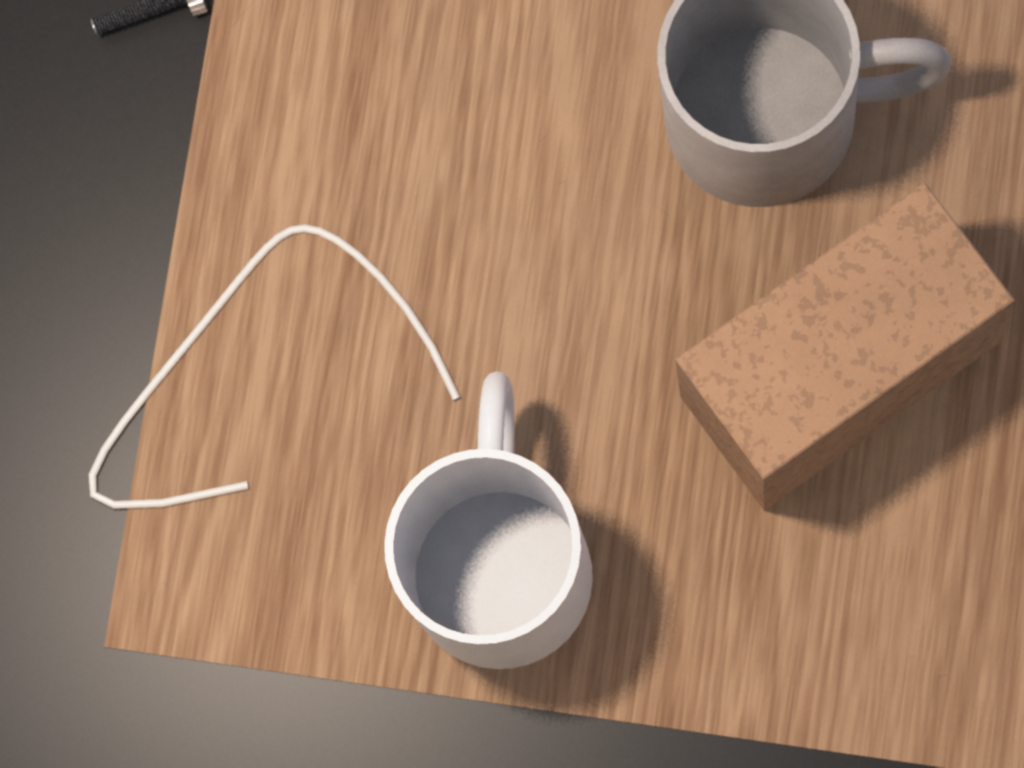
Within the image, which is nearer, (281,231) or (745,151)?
(745,151)

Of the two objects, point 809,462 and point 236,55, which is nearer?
point 809,462

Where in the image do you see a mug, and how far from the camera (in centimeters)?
(490,548), 140.7 centimeters

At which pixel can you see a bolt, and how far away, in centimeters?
(142, 12), 145.1 centimeters

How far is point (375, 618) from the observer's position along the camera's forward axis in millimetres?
1409

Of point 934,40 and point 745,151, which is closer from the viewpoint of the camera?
point 745,151

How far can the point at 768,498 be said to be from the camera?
4.533ft

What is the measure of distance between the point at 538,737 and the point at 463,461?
0.13 metres

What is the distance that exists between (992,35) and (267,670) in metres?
0.39

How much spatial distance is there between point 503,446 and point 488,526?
74 millimetres

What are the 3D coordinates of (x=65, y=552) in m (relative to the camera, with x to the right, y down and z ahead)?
(-0.180, 0.068, 1.424)

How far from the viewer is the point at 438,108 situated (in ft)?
4.74

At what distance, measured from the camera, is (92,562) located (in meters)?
1.42

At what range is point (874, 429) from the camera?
140.1cm

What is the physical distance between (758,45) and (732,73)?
0.052ft

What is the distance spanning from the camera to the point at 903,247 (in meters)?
1.34

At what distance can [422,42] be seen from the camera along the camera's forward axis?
1.45m

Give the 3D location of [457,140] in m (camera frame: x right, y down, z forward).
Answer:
(-0.022, -0.099, 1.443)

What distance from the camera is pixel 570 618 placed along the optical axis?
4.485ft
